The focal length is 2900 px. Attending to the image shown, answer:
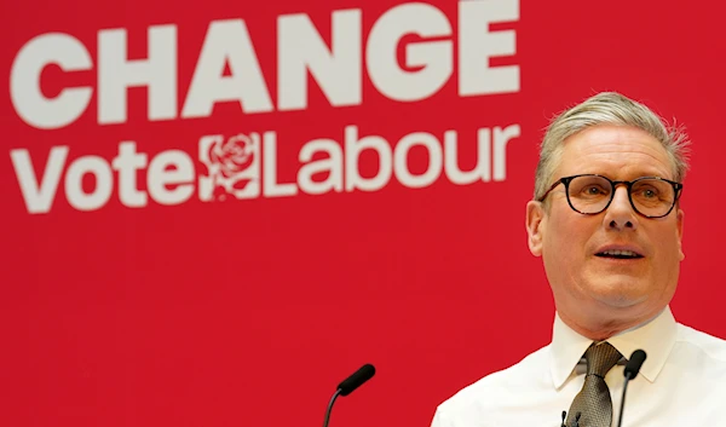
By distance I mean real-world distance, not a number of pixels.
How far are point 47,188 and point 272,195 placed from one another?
794 millimetres

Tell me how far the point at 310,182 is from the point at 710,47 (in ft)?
3.90

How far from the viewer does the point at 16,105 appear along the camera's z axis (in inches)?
326

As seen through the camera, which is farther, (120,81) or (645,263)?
(120,81)

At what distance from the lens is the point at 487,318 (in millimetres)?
7184

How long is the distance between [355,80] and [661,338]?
74.2 inches

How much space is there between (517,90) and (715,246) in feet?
2.38

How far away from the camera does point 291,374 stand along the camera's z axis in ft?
24.5

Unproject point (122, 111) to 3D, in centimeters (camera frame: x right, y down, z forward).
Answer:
(-66, -28, 802)

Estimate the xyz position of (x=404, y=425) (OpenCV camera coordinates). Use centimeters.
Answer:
(10, 53, 720)

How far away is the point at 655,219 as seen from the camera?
584 cm

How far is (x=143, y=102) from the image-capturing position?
8008 mm

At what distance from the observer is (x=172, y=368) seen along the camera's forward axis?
7.71 m

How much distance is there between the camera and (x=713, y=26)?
7.01 m

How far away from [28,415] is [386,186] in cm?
123

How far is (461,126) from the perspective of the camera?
7.34 m

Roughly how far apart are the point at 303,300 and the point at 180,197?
20.5 inches

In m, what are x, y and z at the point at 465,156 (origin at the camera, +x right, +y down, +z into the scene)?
(0.26, -0.14, 7.32)

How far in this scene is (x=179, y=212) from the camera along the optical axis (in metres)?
7.81

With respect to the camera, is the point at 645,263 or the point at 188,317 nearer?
the point at 645,263

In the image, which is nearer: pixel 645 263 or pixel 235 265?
pixel 645 263
